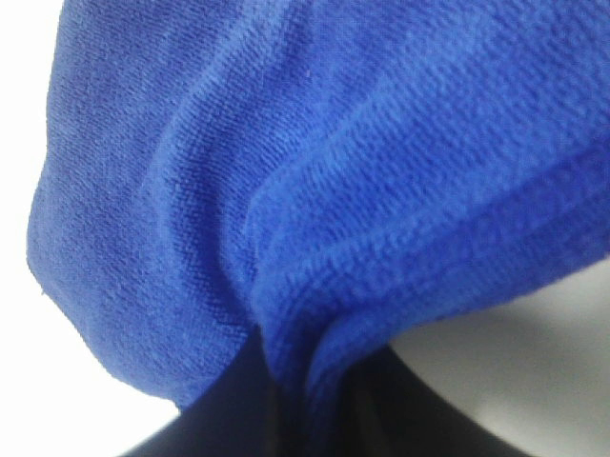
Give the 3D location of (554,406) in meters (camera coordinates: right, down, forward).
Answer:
(0.051, 0.039, 0.098)

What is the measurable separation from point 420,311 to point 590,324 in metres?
0.034

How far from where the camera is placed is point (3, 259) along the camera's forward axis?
0.237 m

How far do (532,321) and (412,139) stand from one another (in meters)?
0.046

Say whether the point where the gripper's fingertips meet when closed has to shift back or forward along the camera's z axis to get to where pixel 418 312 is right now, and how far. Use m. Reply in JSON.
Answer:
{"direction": "back", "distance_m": 0.033}

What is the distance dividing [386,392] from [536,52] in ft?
0.198

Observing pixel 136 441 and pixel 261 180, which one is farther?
pixel 136 441

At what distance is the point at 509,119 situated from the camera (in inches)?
3.18

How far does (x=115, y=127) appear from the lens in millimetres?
141

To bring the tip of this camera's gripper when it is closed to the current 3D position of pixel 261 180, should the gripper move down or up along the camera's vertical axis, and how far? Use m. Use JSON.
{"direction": "up", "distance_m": 0.039}

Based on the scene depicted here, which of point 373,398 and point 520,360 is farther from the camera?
point 520,360

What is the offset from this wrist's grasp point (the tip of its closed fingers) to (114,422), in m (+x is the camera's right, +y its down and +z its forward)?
(-0.079, 0.056, 0.080)

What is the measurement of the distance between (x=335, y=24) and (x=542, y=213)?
5.6 centimetres

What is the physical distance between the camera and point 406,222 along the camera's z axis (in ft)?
0.287

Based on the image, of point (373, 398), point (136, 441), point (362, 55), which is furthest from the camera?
point (136, 441)

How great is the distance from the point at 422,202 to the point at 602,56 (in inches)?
1.41

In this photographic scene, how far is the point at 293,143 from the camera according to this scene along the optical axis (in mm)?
109

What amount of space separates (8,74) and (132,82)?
0.116 metres

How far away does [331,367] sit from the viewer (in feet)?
0.285

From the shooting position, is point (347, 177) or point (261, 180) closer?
point (347, 177)

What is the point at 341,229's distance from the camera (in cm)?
9.4

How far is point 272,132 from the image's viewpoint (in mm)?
112

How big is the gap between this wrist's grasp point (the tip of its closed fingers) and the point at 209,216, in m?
0.039

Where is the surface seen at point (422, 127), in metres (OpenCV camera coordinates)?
(0.021, -0.015, 0.086)

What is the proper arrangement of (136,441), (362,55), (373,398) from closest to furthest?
(373,398)
(362,55)
(136,441)

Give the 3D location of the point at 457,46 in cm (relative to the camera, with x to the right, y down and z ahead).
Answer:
(2.6, -2.9, 8.4)

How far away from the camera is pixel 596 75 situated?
0.076m
